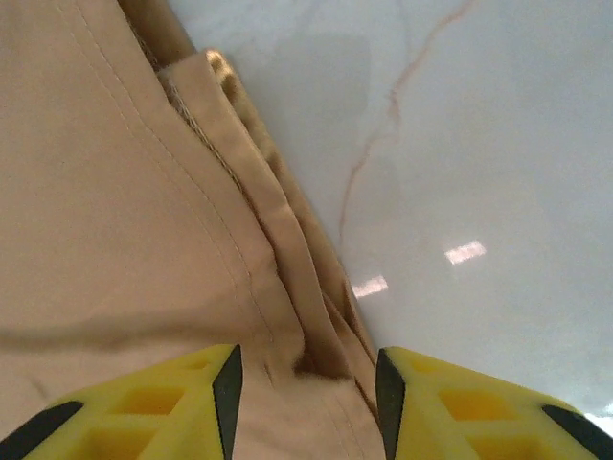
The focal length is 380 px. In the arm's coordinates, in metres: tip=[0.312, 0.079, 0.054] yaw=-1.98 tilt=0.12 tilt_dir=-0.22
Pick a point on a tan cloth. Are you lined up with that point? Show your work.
Tan cloth: at (163, 237)
Where the gripper would land: (312, 291)
Error right in the picture ≈ -0.050 m
Error up in the picture ≈ 0.019 m
Picture right, in the arm's axes = (cos(yaw), sin(yaw)) = (cos(-1.98), sin(-1.98)) = (-0.398, -0.917)
Picture up, in the arm's axes = (-sin(yaw), cos(yaw)) = (0.917, -0.398)
Move = error right · picture right + error up · picture up = -0.050 · (-0.398, -0.917) + 0.019 · (0.917, -0.398) = (0.037, 0.038) m
New position = tip + move = (0.312, 0.079) + (0.037, 0.038) = (0.349, 0.117) m
Distance to move = √(0.037² + 0.038²) = 0.053 m
Lined up (within 0.02 m)? 0.053 ≥ 0.02, so no
